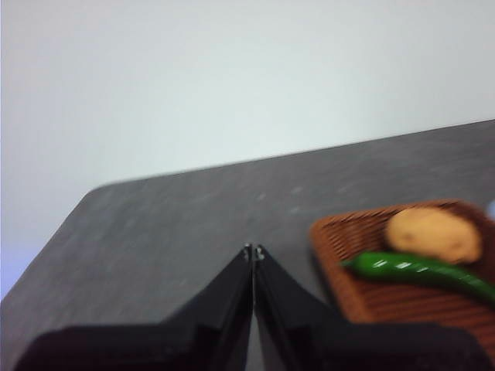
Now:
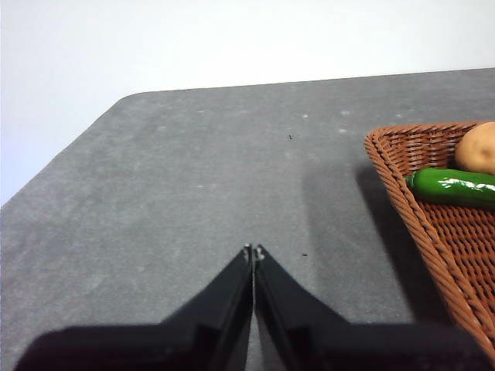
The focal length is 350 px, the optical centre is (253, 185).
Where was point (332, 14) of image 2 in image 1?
[275, 103]
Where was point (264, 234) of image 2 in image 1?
hidden
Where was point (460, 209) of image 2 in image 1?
[394, 286]
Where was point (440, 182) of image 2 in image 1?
[373, 265]
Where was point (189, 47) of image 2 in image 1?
[150, 140]
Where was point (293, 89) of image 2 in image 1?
[249, 168]
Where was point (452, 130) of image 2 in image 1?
[380, 215]
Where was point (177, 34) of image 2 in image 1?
[138, 130]
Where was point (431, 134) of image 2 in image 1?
[364, 220]
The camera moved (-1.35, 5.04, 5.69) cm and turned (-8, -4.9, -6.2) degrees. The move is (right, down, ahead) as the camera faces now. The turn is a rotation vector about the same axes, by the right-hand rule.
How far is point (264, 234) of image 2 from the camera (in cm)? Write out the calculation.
Match in image 1: hidden, so can't triangulate
Depth by eye ≈ 32.8 cm
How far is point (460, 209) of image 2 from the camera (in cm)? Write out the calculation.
Match in image 1: (394, 286)
Lens distortion: small
With the camera's turn undone = (394, 286) rotated by (8, 4.9, 6.2) degrees = (415, 254)
Parallax in x = 415 - 460 = -45 px
Pixels from centre = 415 - 253 = 162 px
Depth = (focal length * move right - pixels from centre * move ahead) / parallax = (350 * (-1.35) - 162 * 5.69) / (-45) = (-472.5 - 921.78) / (-45) = -1394.28 / (-45) = 31.0 cm
